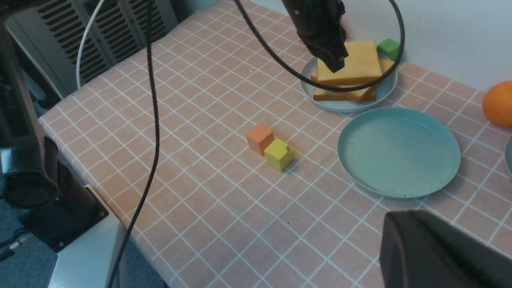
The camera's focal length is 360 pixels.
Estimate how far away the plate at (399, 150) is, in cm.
55.5
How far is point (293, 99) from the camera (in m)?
0.728
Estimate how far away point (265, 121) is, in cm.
69.8
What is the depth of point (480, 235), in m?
0.500
